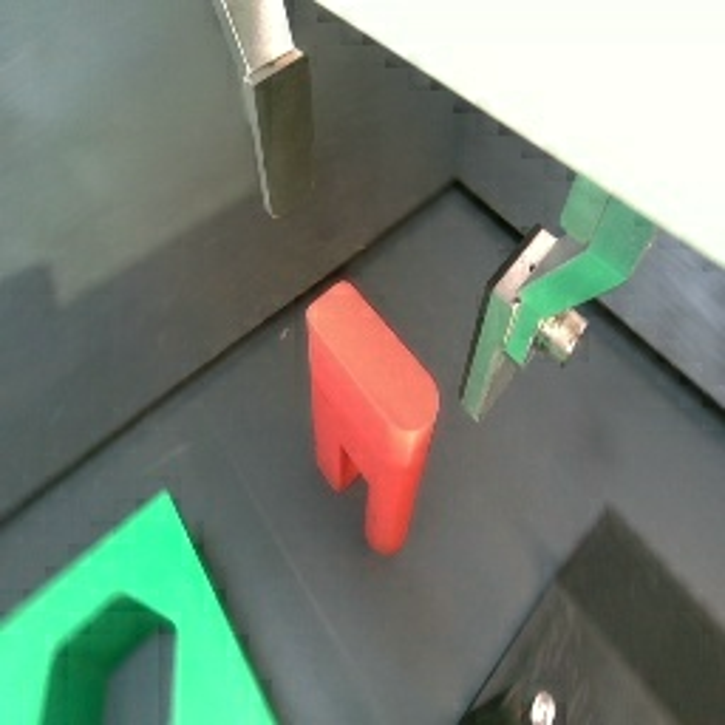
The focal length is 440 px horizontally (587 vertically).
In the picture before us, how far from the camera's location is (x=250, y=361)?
29.6cm

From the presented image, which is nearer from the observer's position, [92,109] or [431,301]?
[92,109]

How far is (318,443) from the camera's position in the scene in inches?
9.59

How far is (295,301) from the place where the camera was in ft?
1.051

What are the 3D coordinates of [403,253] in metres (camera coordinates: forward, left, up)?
(0.346, -0.039, 0.064)

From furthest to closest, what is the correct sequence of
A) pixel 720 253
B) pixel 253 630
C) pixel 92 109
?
pixel 92 109 > pixel 253 630 > pixel 720 253

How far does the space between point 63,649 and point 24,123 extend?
197 millimetres

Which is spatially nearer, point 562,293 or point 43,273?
point 562,293

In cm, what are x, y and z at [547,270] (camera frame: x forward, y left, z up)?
(9.8, -4.3, 1.5)

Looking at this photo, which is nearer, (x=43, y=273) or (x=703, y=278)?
(x=43, y=273)

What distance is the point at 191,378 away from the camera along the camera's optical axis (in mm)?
284

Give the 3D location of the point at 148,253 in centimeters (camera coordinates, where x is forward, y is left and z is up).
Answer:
(26.3, 12.3, 4.9)

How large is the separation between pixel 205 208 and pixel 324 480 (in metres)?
0.147

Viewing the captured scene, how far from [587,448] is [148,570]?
0.817ft

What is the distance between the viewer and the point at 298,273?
1.022ft

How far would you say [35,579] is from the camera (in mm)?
231

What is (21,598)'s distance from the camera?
22.6 cm

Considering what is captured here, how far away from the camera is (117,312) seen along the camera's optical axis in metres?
0.257

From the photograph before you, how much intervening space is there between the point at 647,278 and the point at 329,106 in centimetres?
23.7

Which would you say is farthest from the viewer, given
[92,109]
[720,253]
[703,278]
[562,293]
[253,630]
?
[703,278]

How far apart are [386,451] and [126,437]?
7.06 inches

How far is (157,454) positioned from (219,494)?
45 mm

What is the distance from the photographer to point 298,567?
23.7cm
